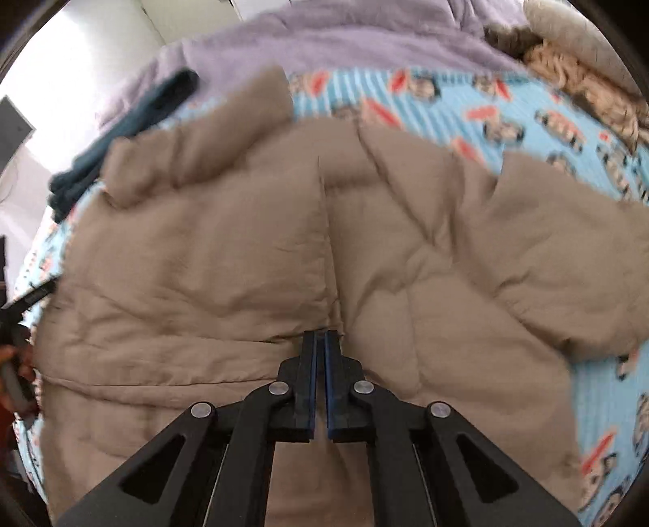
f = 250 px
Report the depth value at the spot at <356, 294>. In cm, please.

12.5 centimetres

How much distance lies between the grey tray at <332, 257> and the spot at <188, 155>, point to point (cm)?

I'd need a view that shows the grey tray, and this one doesn't.

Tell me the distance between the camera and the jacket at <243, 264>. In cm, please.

12.6 centimetres

